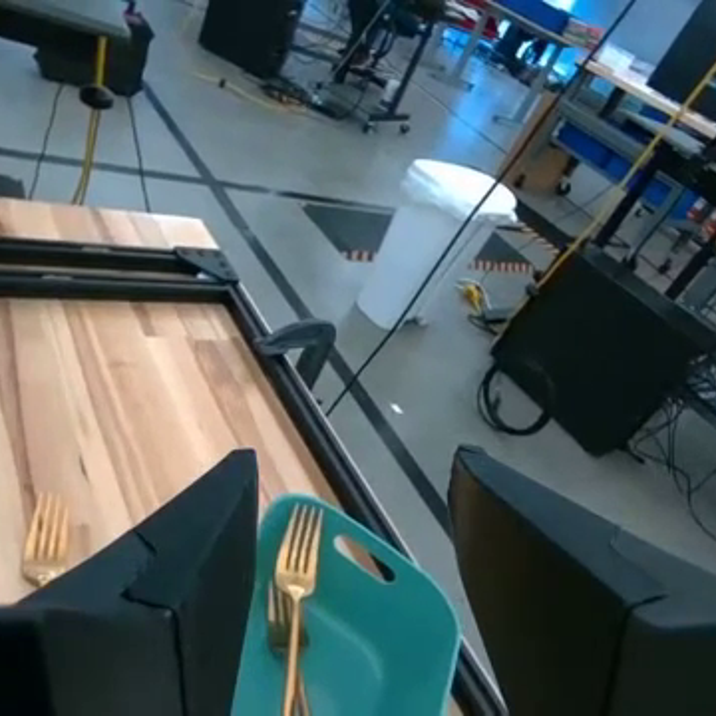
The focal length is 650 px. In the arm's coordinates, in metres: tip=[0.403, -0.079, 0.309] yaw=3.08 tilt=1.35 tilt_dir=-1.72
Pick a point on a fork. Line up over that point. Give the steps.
Fork: at (289, 579)
Going straight down, the gripper lands: below the image
Offset right in the image ≈ 0.082 m
Offset up in the image ≈ 0.183 m
Image right, in the arm's axes = (cos(yaw), sin(yaw)) = (cos(3.08), sin(3.08)) = (-0.998, 0.062)
Image up, in the arm's axes = (-sin(yaw), cos(yaw)) = (-0.062, -0.998)
Move = offset right * image right + offset up * image up = 0.082 * (-0.998, 0.062) + 0.183 * (-0.062, -0.998) = (-0.093, -0.178) m
Target = tip + move = (0.403, -0.079) + (-0.093, -0.178) = (0.310, -0.257) m
Distance to move = sqrt((-0.093)^2 + (-0.178)^2) = 0.201 m
Already lined up (within 0.02 m)? 0.201 >= 0.02, so no
